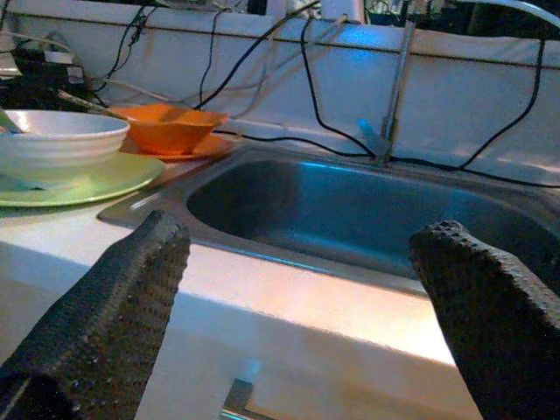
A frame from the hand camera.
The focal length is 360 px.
Question: How far is point column 310, row 74 from where the picture was taken?
1: 32.7 cm
2: 16.6 cm
3: 125.8 cm
4: 64.1 cm
Answer: 4

Question: How far is point column 269, row 111 from point column 150, row 226?
1: 32.9 cm
2: 63.9 cm
Answer: 2

Question: Which lies at the greater depth: point column 144, row 267 or point column 314, row 17?
1: point column 314, row 17
2: point column 144, row 267
Answer: 1

Question: what depth is point column 150, row 226 at
1: 8.4 cm
2: 24.3 cm
3: 5.0 cm
4: 14.3 cm
Answer: 1

Question: What's the depth to point column 269, row 111?
1: 140.4 cm
2: 69.4 cm
Answer: 2

Question: Along the viewing direction, how far away is point column 213, row 160?
1: 114.0 cm
2: 54.9 cm
Answer: 2

Question: How far back from the lens is point column 491, row 308?
1: 10.9 cm
2: 4.6 cm
3: 7.1 cm
Answer: 3

